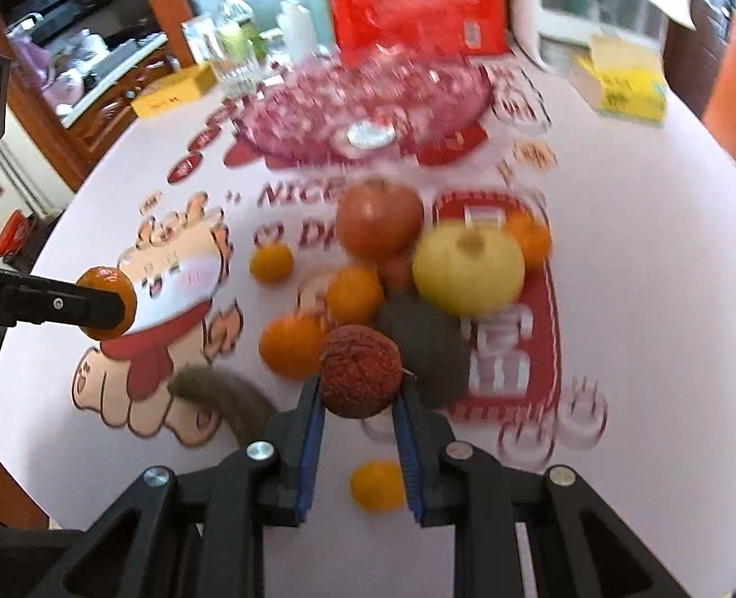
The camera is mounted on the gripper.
Not the pixel distance, the real one: how far is the red apple at <379, 219> from the yellow apple at <470, 267>? Answer: around 75 mm
is the dark avocado at <427, 352> more distant from the lens than the fuzzy brown kiwi at <224, 395>
True or false? Answer: false
Could you estimate how far the lone small orange at <377, 485> is from the camera? Answer: around 172 mm
How much extra depth does the red carton at <416, 13> have over the yellow apple at <470, 267>? Answer: around 190 mm
How far back from the rough red-brown lychee at <360, 369> is pixel <509, 34> along the optical axis? Answer: around 394 mm
